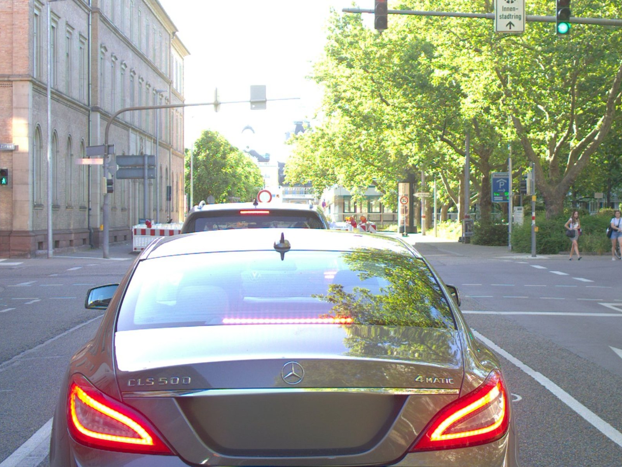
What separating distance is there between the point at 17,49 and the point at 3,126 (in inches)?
101

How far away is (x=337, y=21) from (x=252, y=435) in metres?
67.6

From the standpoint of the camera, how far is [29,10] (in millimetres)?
44253

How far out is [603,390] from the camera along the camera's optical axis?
11.8 m

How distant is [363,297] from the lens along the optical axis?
5.34 metres

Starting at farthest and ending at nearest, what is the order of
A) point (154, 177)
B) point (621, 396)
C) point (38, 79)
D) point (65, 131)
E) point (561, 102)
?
point (154, 177) → point (561, 102) → point (65, 131) → point (38, 79) → point (621, 396)

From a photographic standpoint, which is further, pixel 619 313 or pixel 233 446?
pixel 619 313

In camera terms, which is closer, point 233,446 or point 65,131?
point 233,446

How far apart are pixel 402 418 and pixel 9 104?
41364mm

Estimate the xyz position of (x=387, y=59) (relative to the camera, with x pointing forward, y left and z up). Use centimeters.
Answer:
(7119, -407, 925)

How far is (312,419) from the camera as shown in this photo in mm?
4582

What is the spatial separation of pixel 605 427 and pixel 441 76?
186ft

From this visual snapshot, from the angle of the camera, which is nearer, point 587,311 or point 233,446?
point 233,446

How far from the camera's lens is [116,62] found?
5944cm

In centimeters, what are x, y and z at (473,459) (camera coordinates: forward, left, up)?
(461, -56, -77)

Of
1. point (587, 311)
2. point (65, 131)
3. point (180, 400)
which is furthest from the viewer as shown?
point (65, 131)

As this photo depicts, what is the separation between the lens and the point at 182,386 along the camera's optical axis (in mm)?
4573

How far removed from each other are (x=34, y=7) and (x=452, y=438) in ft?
136

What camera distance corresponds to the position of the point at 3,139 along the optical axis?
44458 mm

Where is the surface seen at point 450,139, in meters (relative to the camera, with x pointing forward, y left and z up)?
(72.57, -7.60, 5.11)

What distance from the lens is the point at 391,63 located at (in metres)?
70.8

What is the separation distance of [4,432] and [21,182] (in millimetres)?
35760

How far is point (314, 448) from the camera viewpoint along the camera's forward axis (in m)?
4.60
